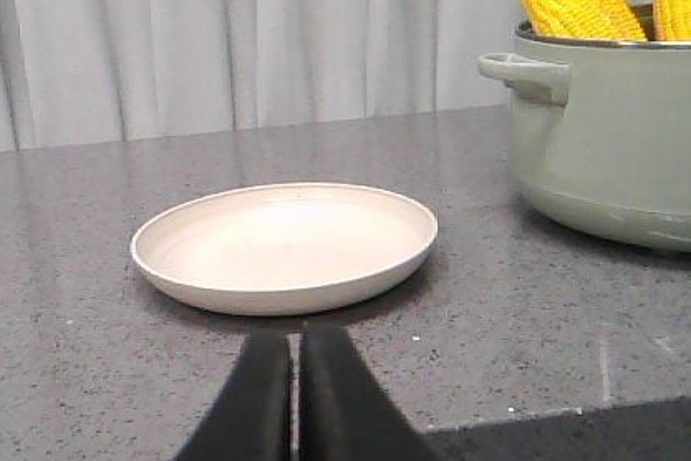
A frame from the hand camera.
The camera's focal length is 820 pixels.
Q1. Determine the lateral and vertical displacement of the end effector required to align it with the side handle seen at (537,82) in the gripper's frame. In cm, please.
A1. 15.9 cm right; 6.2 cm down.

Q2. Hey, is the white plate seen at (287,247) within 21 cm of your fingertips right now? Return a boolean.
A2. False

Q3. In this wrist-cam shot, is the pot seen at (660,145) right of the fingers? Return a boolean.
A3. True

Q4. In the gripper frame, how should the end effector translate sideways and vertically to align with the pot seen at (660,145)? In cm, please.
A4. 21.7 cm right; 8.6 cm down.

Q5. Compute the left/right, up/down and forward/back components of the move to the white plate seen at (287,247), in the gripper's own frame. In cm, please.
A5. 0.5 cm right; 17.8 cm down; 39.4 cm forward.

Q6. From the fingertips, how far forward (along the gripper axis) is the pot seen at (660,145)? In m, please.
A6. About 0.339 m.

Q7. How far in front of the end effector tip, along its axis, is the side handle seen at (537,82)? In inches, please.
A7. About 15.3 in.

